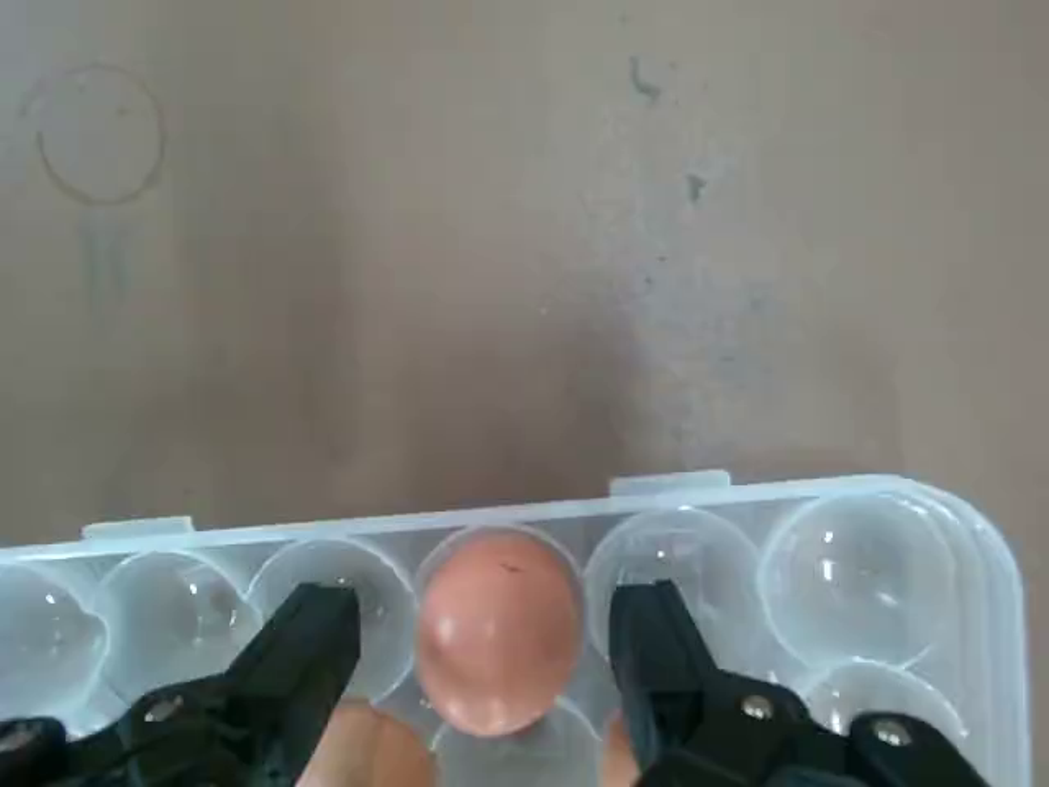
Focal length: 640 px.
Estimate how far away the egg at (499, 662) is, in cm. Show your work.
Physical span ≈ 4.8 cm
Endpoints: (499, 532), (499, 735)
Span in pixels = 735 − 532 = 203 px
Distance from the camera = focal length × physical span / span in pixels = 640 × 4.8 / 203 = 15.1 cm
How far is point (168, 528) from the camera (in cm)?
17.1
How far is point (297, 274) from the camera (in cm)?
19.9
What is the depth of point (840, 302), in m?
0.188
